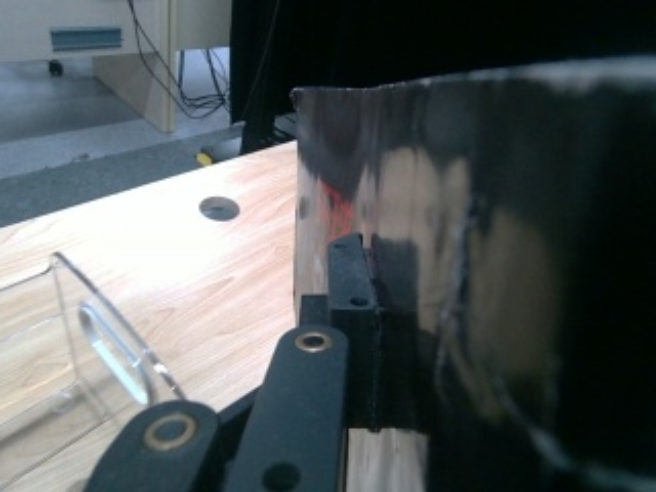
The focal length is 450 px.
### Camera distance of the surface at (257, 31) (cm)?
about 144.6 cm

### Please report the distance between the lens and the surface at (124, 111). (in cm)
about 183.5 cm

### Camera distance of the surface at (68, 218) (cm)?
about 48.5 cm

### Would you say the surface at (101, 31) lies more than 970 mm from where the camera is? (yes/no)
yes

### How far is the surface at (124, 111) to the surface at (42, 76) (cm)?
about 42.0 cm

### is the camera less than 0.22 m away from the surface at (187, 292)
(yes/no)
no

